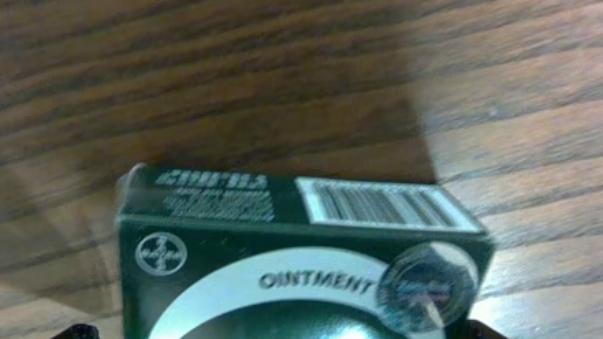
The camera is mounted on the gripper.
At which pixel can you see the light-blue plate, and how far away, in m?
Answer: This image doesn't seem to have a light-blue plate in it.
